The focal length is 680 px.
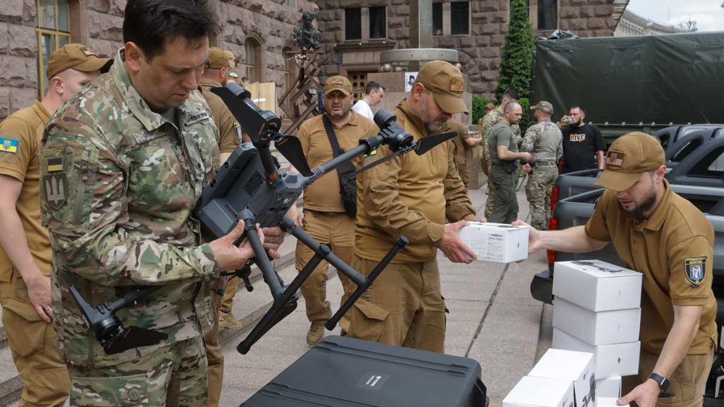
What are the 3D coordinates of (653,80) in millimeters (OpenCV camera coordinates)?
(5932, -2503, 13797)

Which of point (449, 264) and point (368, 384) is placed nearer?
point (368, 384)

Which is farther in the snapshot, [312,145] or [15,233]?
[312,145]

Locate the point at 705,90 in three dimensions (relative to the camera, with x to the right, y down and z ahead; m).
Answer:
(6.84, -2.25, 13.51)

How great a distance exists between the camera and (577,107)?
10781 mm

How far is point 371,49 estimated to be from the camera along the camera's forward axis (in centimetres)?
2817

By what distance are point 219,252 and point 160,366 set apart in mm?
478

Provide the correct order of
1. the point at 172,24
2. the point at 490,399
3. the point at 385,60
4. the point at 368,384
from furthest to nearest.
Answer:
the point at 385,60 > the point at 490,399 > the point at 368,384 > the point at 172,24

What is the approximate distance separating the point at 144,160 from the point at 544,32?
1054 inches

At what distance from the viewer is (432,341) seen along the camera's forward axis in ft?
12.5

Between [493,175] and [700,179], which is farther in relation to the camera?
[493,175]

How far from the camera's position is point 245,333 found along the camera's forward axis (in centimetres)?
580

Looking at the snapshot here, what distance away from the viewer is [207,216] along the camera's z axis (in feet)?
7.34

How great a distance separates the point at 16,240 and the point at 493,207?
25.7ft

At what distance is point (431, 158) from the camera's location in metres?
3.68

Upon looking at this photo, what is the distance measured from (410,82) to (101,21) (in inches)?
211

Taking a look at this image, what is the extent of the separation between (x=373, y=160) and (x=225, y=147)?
1611mm

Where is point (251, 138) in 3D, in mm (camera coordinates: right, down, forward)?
(-311, -182, 1918)

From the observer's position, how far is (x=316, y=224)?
563cm

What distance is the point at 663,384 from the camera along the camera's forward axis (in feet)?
9.46

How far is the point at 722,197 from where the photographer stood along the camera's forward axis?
181 inches

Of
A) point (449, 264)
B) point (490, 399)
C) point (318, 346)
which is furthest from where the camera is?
point (449, 264)

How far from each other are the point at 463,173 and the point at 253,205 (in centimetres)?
293
